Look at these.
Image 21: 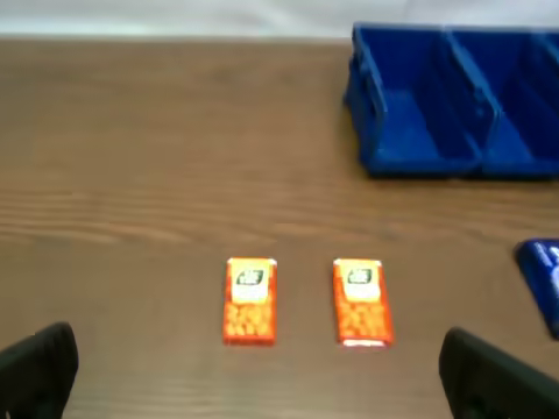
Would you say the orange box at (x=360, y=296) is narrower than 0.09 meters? yep
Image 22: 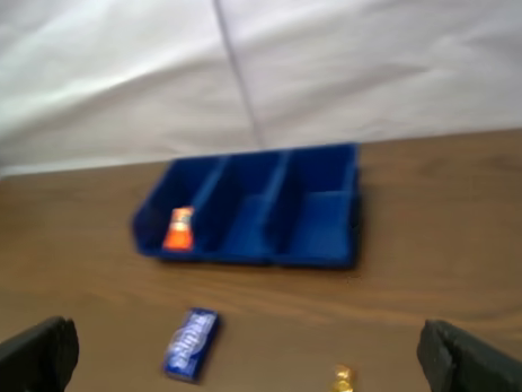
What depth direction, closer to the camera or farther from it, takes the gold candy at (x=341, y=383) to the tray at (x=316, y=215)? farther
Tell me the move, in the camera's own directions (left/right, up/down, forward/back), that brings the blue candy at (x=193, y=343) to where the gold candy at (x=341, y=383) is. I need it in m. right: 0.144, down: 0.014, back: 0.060
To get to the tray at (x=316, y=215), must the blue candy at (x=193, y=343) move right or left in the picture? right
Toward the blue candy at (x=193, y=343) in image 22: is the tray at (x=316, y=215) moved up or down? down
